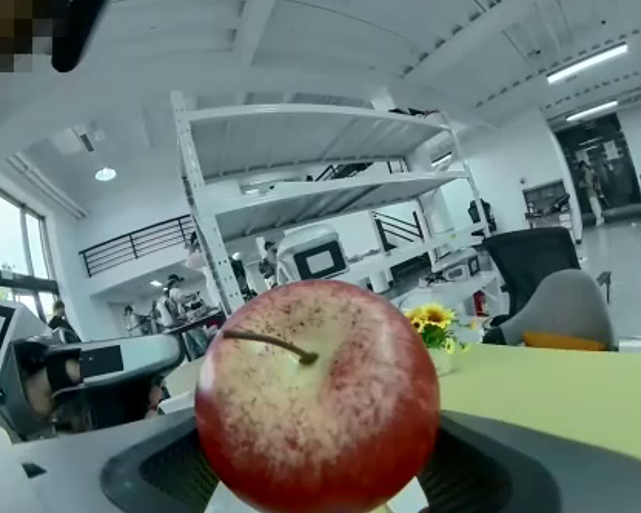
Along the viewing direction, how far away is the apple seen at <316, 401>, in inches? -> The camera is 2.1 in from the apple seen at <316, 401>.
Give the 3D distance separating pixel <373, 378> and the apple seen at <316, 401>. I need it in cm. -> Straight line: 1.7 cm.
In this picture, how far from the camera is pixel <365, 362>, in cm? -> Somewhere near 5.9 cm.
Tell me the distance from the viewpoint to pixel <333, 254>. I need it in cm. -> Somewhere near 110.4 cm.
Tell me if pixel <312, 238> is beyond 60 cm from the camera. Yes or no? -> Yes
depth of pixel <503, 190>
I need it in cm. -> 413.6 cm, roughly.
